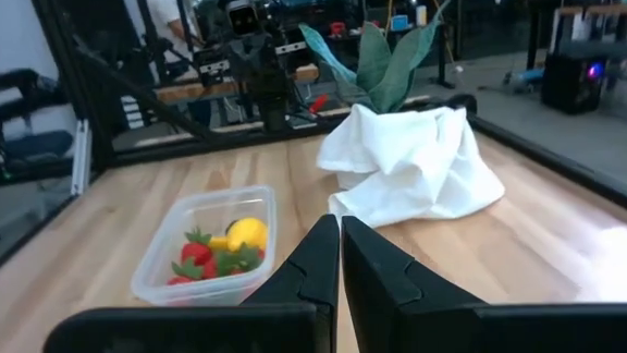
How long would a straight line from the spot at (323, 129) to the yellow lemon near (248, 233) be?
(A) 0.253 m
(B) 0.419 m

B

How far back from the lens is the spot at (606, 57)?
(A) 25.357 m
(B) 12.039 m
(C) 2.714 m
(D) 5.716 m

C

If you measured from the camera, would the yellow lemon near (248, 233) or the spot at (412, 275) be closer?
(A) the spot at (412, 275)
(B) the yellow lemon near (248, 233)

A

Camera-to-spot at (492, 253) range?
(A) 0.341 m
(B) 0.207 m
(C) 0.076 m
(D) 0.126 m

A

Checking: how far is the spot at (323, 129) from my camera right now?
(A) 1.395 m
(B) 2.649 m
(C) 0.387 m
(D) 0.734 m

D

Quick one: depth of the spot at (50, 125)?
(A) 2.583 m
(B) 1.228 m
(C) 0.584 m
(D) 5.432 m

A

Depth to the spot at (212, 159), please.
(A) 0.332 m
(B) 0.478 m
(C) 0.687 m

C

